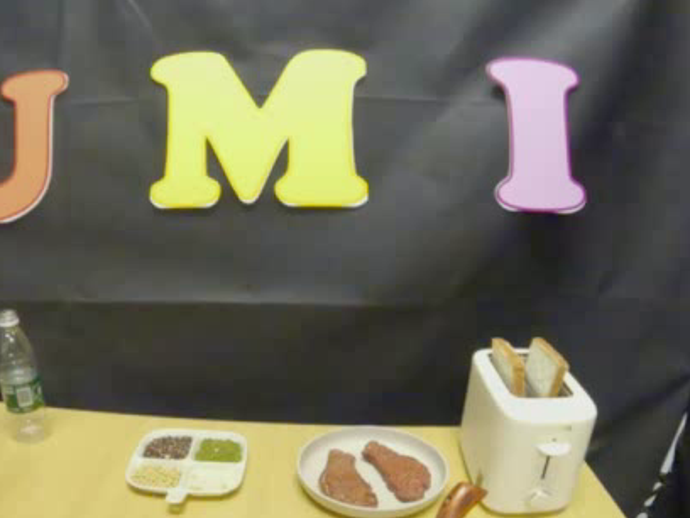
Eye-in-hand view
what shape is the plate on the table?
The plate is round.
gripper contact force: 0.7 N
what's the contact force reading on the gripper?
0.7 N
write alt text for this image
A table with a water bottle, a divided dish, a plate of meat and a toaster, in front of a black backdrop with colored letters.
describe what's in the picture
A light wood table holds a clear bottle, a sectioned white dish of small foods, a plate with two pieces of meat and a white toaster with bread in it, with large letters on a dark sheet behind.
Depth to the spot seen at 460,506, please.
In camera coordinates, the spot seen at 460,506 has a depth of 0.395 meters.
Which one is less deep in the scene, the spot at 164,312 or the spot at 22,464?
Of the spot at 164,312 and the spot at 22,464, the one in front from the camera's view is the spot at 22,464.
